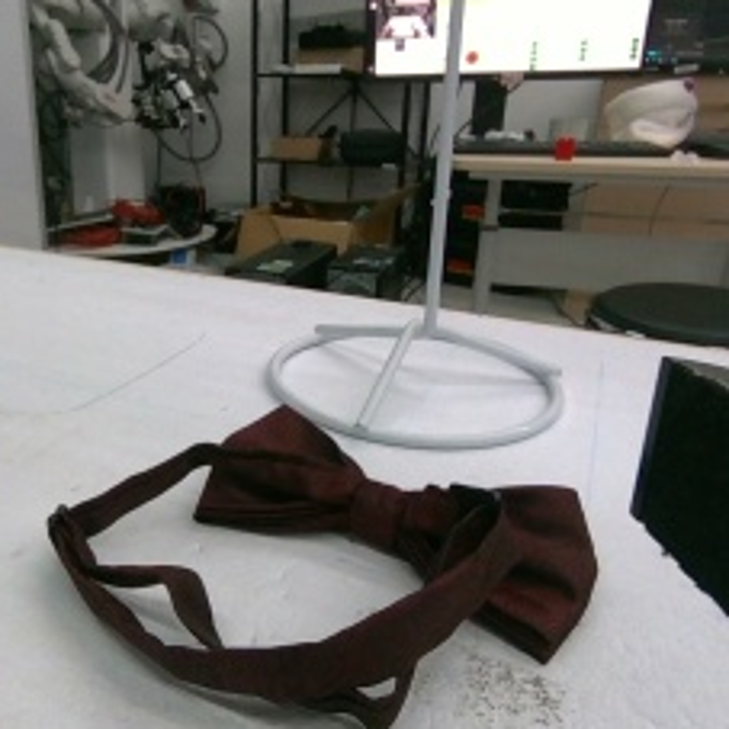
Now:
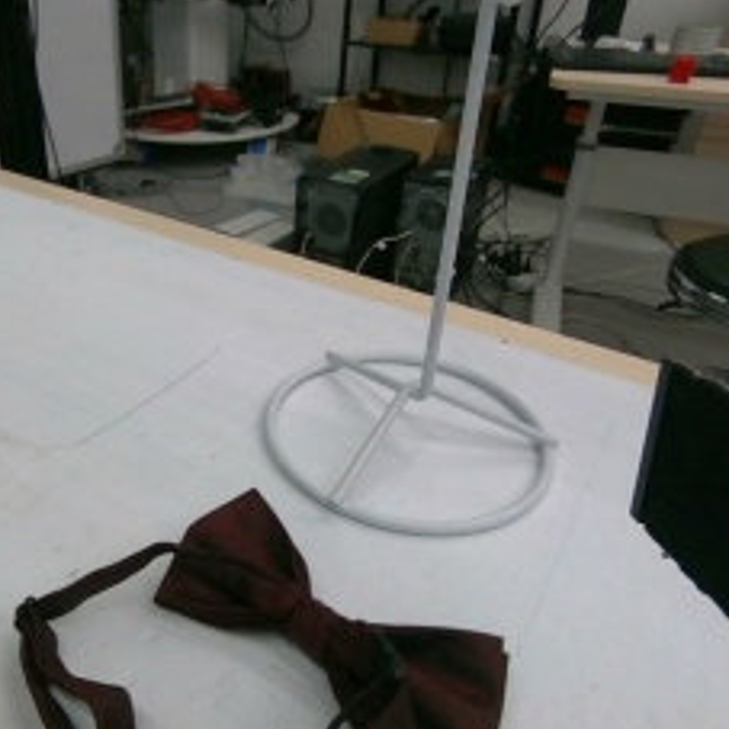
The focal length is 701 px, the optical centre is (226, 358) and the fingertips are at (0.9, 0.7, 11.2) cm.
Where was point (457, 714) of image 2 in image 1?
[552, 555]
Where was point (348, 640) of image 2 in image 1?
[422, 505]
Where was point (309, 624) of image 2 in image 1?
[376, 500]
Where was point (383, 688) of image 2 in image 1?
[480, 518]
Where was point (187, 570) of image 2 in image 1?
[230, 477]
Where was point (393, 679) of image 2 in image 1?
[491, 504]
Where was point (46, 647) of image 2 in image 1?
[89, 553]
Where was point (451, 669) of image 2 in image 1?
[531, 528]
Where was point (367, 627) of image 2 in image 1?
[442, 490]
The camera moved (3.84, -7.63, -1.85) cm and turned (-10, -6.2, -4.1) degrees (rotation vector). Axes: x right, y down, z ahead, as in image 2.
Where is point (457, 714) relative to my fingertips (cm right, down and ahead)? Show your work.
Same point in image 1: (552, 555)
Lens distortion: small
Without the rotation = (552, 555) rotated by (10, 6.2, 4.1) degrees = (624, 461)
Disparity in y = 461 − 714 = -253 px
Pixels from centre = 461 − 358 = 103 px
Depth = (focal length × move down − pixels from centre × move ahead) ÷ disparity = (701 × (-7.63) − 103 × (-1.85)) ÷ (-253) = (-5348.63 − (-190.55)) ÷ (-253) = -5158.08 ÷ (-253) = 20.4 cm
Right of the camera ≈ 6.8 cm
Down from the camera ≈ 10.5 cm
Offset = (right, down, depth) − fingertips = (6.8, 10.5, 20.4) − (0.9, 0.7, 11.2) = (5.9, 9.8, 9.2) cm
Between the fingers? no
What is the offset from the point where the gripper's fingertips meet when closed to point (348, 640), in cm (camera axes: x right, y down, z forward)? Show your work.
Same point in image 1: (422, 505)
Lens distortion: small
Without the rotation = (422, 505) rotated by (10, 6.2, 4.1) degrees = (494, 400)
Disparity in y = 400 − 640 = -240 px
Pixels from centre = 400 − 358 = 42 px
Depth = (focal length × move down − pixels from centre × move ahead) ÷ disparity = (701 × (-7.63) − 42 × (-1.85)) ÷ (-240) = (-5348.63 − (-77.7)) ÷ (-240) = -5270.93 ÷ (-240) = 22.0 cm
Right of the camera = (x − centre x) × depth ÷ focal length = (348 − 226) × 22.0 ÷ 701 = 3.8 cm
Down from the camera = (y − centre y) × depth ÷ focal length = (640 − 358) × 22.0 ÷ 701 = 8.9 cm
Offset = (right, down, depth) − fingertips = (3.8, 8.9, 22.0) − (0.9, 0.7, 11.2) = (2.9, 8.2, 10.8) cm
Between the fingers? no
